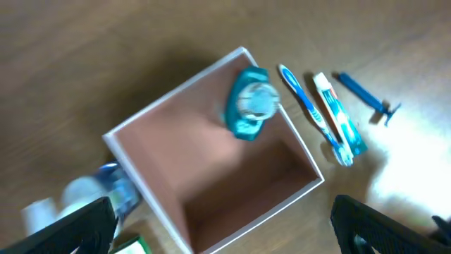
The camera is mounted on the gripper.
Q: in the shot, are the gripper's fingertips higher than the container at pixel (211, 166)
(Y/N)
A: N
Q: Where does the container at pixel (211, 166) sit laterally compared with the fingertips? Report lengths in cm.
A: left by 2.5 cm
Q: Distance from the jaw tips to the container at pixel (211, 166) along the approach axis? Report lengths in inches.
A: 9.0 in
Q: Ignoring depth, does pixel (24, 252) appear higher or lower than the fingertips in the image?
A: lower
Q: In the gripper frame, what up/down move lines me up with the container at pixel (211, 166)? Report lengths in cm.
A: down by 14.3 cm
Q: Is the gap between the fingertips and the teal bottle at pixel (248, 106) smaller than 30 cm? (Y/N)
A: Y
